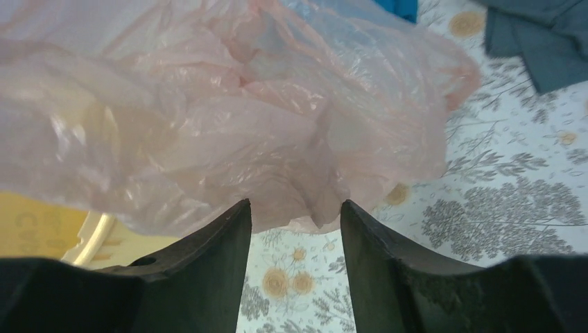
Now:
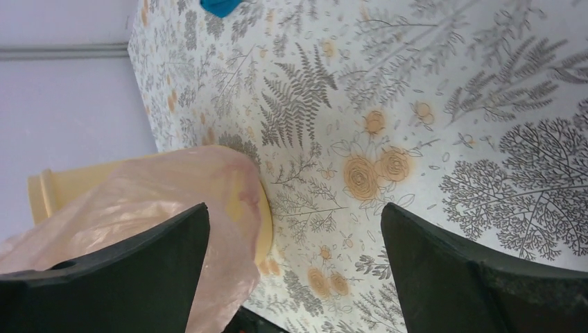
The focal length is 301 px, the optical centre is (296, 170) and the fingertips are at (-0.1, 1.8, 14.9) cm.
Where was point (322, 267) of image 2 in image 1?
[288, 267]
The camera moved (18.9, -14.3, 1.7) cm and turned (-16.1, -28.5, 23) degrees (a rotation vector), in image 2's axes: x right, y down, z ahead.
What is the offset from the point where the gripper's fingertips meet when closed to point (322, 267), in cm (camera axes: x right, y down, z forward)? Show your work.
In image 1: (288, 267)
Lens distortion: small
With the camera's turn undone = (288, 267) rotated by (16.1, 28.5, -23) degrees = (469, 150)
Disparity in x = 469 - 322 = 147 px
Pixels from centre = 469 - 296 = 173 px
Depth = (focal length * move right - pixels from centre * move ahead) / disparity = (301 * 18.9 - 173 * 1.7) / 147 = (5688.9 - 294.1) / 147 = 5394.8 / 147 = 36.7 cm
Right of the camera = (x - centre x) * depth / focal length = (322 - 296) * 36.7 / 301 = 3.2 cm
Down from the camera = (y - centre y) * depth / focal length = (267 - 170) * 36.7 / 301 = 11.8 cm
Offset = (right, down, depth) - fingertips = (3.2, 11.8, 36.7) - (-0.1, 1.8, 14.9) = (3.3, 10.0, 21.8) cm
Between the fingers? no
